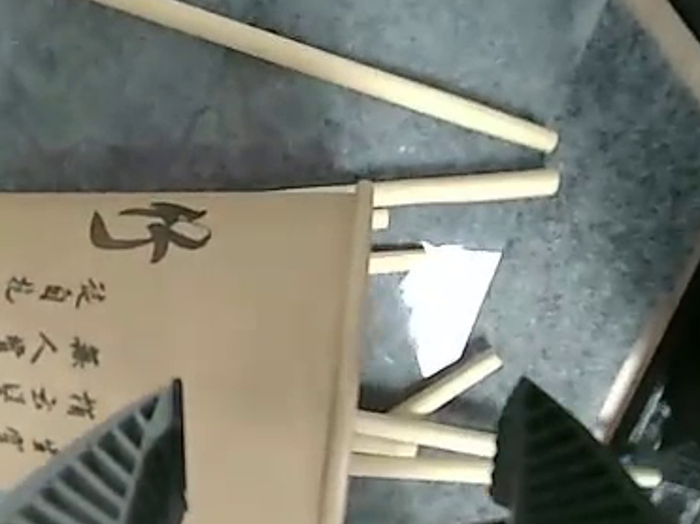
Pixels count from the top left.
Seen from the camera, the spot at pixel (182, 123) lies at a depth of 18.4 cm.
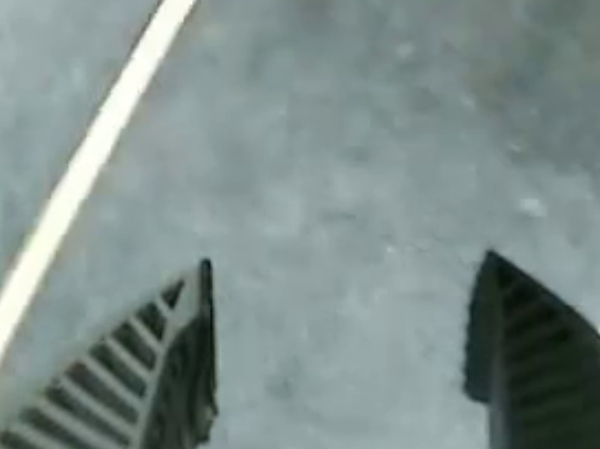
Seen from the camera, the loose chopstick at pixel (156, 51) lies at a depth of 21.5 cm.
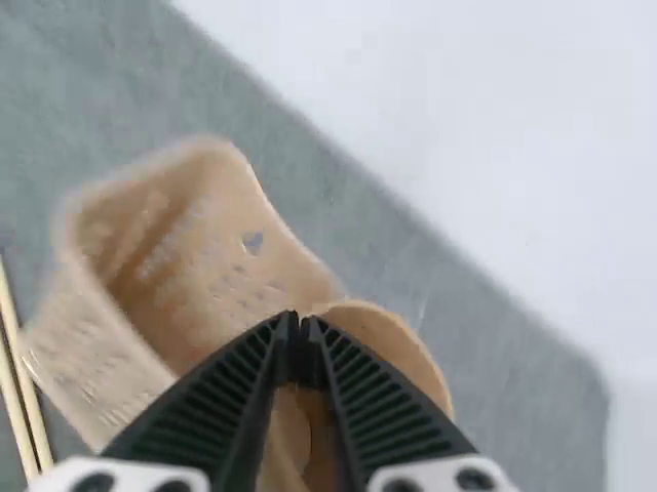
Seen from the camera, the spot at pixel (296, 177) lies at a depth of 41.4 cm.
